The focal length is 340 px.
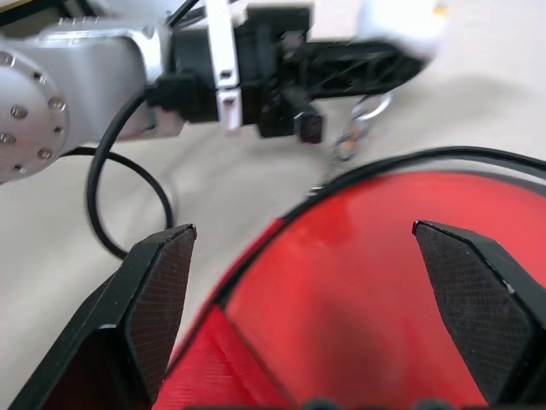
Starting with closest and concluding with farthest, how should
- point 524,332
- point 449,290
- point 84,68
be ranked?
1. point 524,332
2. point 449,290
3. point 84,68

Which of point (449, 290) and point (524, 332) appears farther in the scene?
point (449, 290)

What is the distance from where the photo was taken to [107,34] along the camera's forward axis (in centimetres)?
15.9

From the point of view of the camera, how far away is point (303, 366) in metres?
0.140

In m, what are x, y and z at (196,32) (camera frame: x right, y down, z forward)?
(-0.037, -0.089, 0.172)

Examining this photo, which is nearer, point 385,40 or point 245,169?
point 385,40

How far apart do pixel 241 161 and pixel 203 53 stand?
0.097 meters

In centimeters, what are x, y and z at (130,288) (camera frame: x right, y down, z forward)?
(-2.7, 1.6, 6.6)

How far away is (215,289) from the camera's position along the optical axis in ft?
0.589

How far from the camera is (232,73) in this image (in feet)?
0.536

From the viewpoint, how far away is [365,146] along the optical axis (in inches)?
8.71

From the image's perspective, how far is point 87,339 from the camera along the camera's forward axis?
5.7 centimetres

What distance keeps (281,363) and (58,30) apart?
7.26 inches

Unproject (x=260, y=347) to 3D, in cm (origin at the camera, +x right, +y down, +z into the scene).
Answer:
(-0.4, 6.4, 15.1)

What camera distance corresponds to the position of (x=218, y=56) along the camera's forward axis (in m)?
0.161

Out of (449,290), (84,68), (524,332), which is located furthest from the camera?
(84,68)

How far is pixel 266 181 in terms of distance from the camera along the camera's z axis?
0.230m

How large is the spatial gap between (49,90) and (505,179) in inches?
8.81

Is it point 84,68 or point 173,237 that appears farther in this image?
point 84,68

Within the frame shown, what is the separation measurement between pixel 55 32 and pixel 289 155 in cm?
15.0

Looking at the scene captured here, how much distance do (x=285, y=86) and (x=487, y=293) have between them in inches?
5.37

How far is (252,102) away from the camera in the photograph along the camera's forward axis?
6.90 inches
